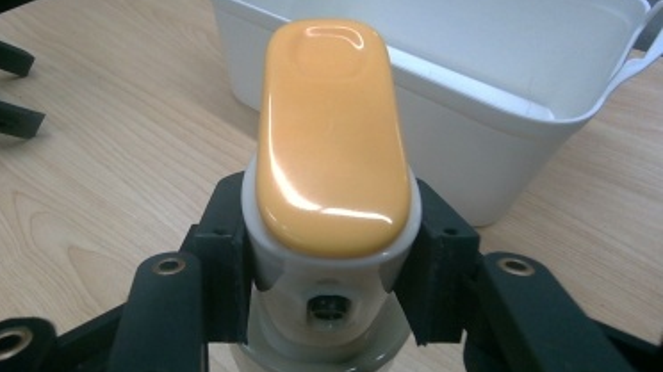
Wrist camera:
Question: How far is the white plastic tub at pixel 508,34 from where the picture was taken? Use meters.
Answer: It's roughly 0.309 m from the lens.

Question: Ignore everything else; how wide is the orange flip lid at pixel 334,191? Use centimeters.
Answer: Maybe 2.8 cm.

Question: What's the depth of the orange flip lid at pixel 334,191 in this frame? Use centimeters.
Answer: Close to 7.0 cm.

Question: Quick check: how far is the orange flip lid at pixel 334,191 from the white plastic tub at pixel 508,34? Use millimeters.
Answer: ~316 mm

